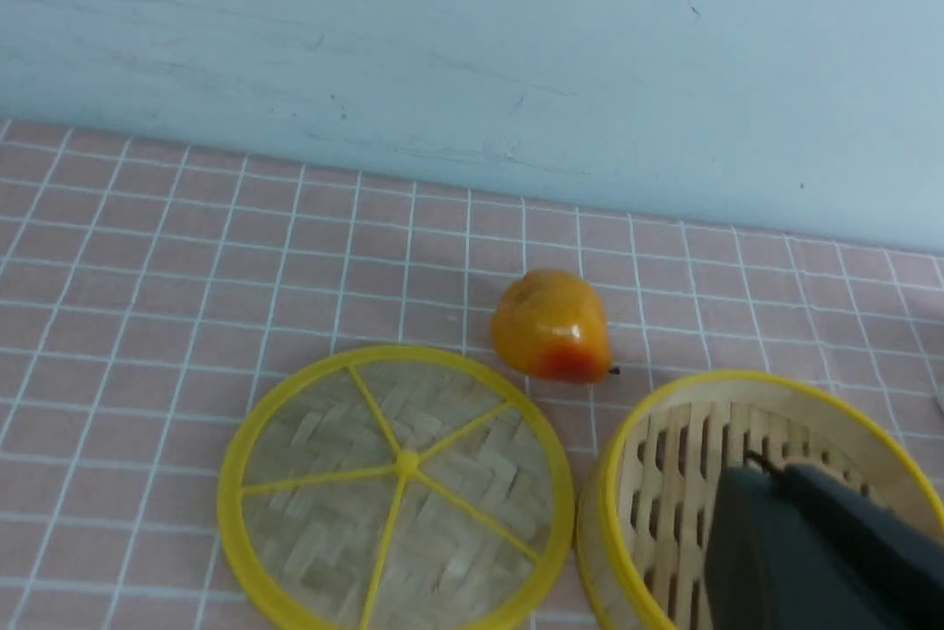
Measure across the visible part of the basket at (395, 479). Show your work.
True span ~ 21.5 cm
Opposite edges: (218, 488), (572, 488)
Apparent span = 572 - 218 = 354 px
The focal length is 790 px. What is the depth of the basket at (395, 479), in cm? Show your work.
Depth = focal length * true span / apparent span = 790 * 21.5 / 354 = 48.0 cm
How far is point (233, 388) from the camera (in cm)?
53.2
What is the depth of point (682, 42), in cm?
57.4
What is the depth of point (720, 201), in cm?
70.0
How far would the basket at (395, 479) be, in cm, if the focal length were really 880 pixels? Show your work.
Depth = focal length * true span / apparent span = 880 * 21.5 / 354 = 53.4 cm
